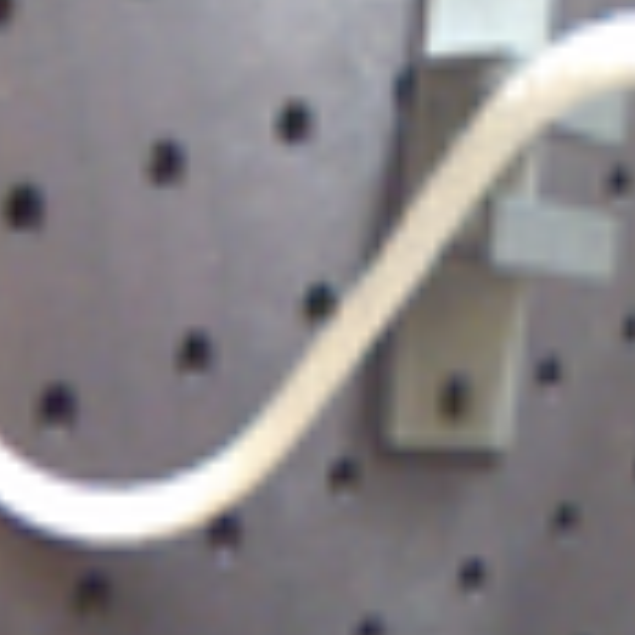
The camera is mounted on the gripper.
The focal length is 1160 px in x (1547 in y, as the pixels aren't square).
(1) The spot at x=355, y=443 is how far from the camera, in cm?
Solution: 21.2
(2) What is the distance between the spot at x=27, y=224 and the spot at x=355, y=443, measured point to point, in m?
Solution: 0.067
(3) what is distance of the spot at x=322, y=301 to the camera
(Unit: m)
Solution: 0.214
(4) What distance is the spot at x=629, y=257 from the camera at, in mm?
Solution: 242
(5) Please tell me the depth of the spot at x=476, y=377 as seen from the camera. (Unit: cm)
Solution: 22.0
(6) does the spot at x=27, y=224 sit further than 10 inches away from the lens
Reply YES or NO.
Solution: NO
